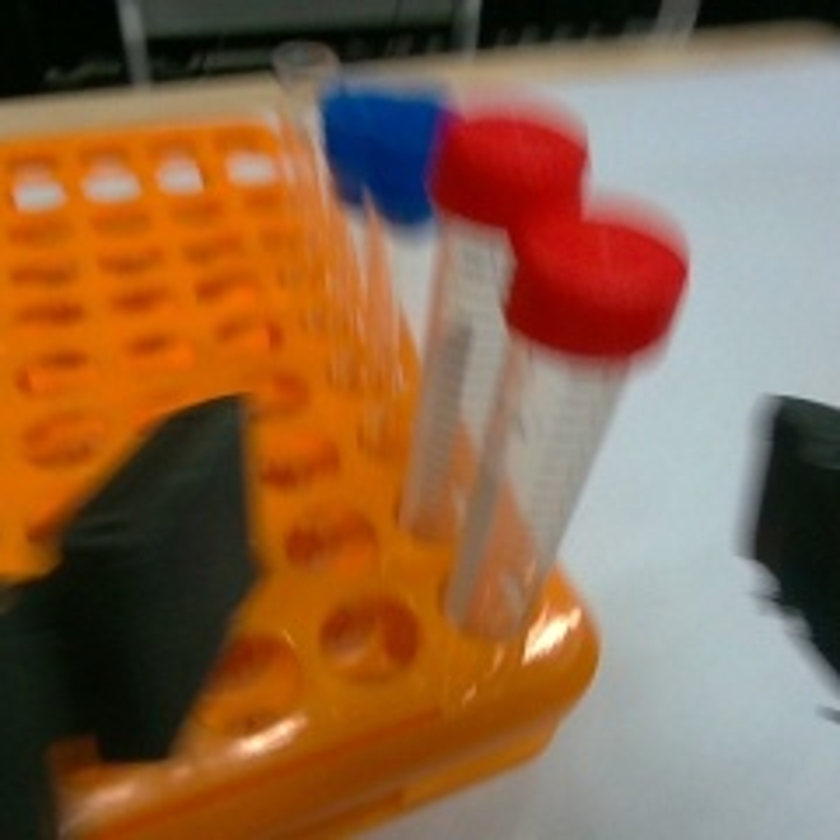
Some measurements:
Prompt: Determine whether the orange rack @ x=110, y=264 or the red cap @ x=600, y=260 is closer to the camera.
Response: red cap

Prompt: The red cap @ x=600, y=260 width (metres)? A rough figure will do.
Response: 0.02

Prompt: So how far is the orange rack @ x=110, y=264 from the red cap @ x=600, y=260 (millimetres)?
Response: 172

